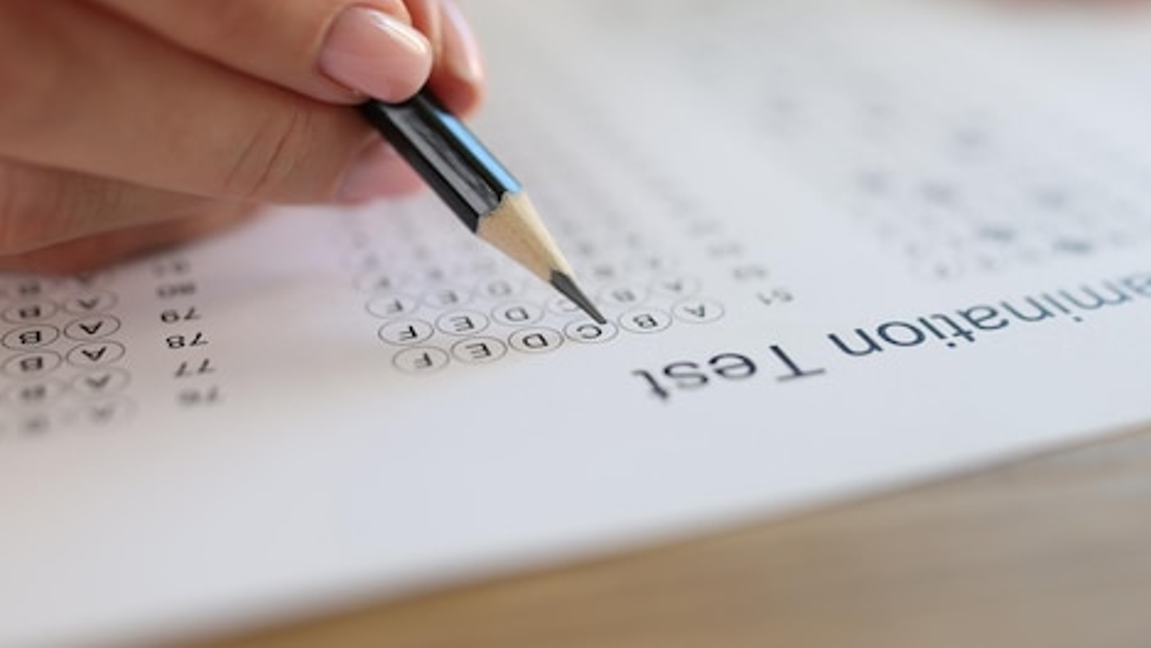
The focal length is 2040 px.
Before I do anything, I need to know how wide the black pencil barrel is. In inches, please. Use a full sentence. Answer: The true width of the black pencil barrel is 0.3 inches.
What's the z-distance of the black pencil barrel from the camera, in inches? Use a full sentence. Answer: The range from the camera to the black pencil barrel is 9.2 inches.
